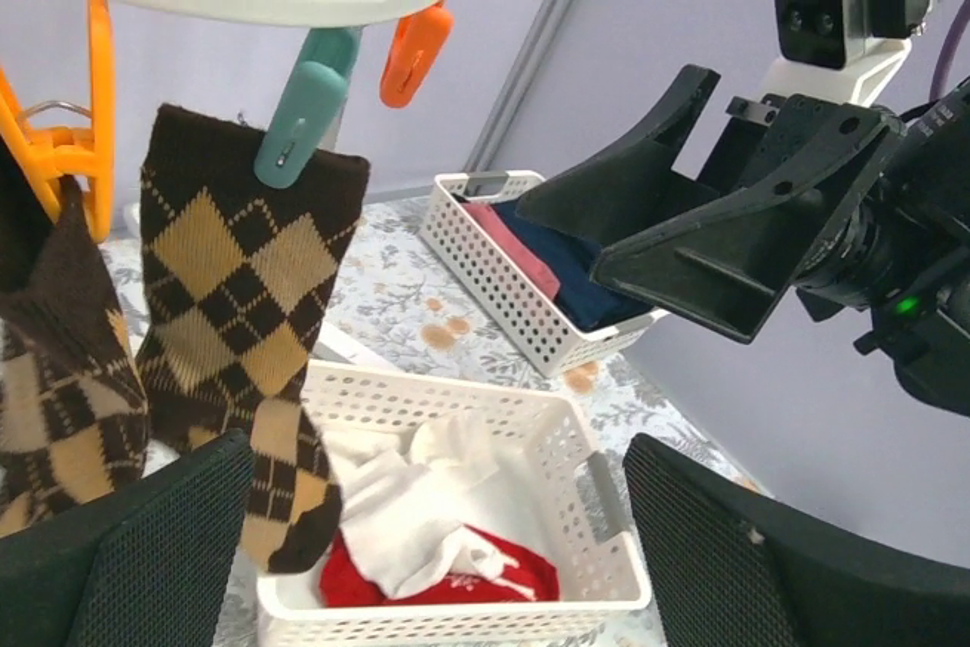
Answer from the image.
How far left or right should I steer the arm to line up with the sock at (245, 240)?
left 7.4 cm
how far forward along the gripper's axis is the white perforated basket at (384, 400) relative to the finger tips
~25.1 cm
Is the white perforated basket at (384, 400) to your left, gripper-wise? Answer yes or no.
yes
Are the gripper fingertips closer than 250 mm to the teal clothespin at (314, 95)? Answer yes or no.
yes
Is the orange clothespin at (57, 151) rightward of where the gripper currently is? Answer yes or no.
no
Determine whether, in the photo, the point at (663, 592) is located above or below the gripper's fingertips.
below
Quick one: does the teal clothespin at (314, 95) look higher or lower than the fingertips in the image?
higher
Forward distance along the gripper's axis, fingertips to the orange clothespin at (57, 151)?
~5.3 cm
